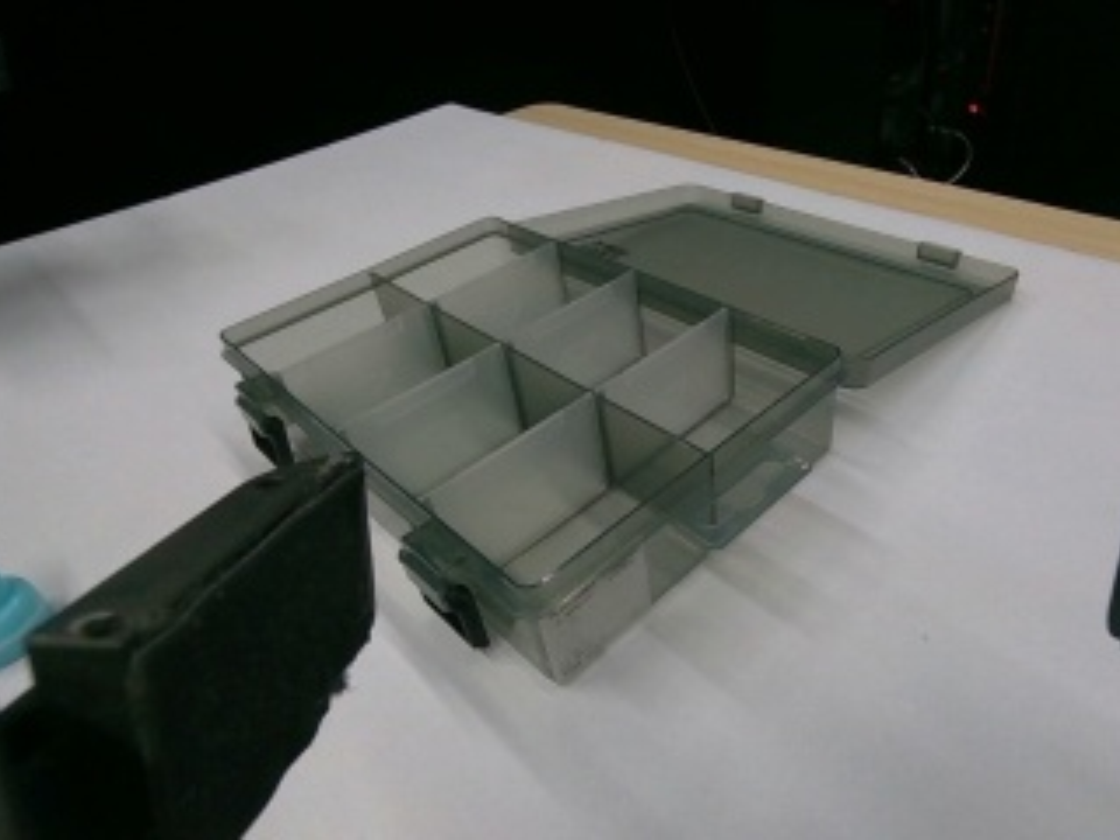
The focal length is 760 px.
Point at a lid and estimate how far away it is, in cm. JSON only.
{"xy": [848, 285], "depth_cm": 35.2}
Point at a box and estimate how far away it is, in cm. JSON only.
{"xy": [645, 306], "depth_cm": 30.6}
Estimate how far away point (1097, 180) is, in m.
1.35
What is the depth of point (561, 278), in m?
0.34
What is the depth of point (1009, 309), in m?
0.33
